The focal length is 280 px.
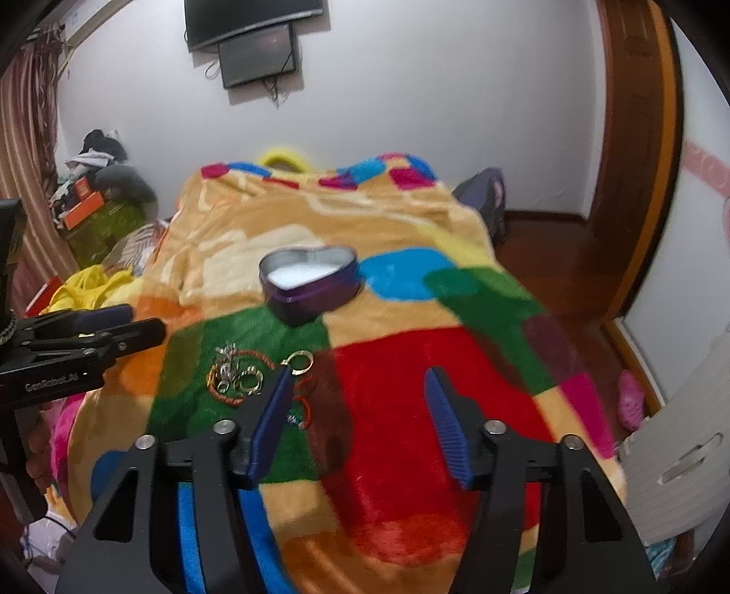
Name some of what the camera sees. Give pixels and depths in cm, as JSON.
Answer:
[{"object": "blanket", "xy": [411, 411], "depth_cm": 16.3}, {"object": "wooden floor", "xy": [570, 256], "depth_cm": 128.2}]

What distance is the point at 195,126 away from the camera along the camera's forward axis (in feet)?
3.843

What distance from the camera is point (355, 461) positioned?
0.470 ft

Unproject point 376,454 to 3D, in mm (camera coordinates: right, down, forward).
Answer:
(12, 87, 145)

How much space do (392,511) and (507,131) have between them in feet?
5.769

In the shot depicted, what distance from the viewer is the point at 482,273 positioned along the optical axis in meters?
0.291

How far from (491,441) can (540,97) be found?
187.7 centimetres

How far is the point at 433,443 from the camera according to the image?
146mm

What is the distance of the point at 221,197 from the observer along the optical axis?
2.116 ft

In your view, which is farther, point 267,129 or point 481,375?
point 267,129

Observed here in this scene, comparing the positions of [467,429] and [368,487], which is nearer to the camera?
[467,429]

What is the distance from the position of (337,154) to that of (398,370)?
1446 millimetres

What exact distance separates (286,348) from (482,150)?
1.612 meters

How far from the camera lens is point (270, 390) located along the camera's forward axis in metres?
0.093

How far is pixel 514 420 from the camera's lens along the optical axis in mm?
148

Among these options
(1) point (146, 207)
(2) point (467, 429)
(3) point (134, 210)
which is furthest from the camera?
(1) point (146, 207)

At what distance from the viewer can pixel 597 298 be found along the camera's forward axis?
101.2cm

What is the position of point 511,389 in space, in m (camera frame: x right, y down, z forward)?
(0.108, 0.060, 0.166)
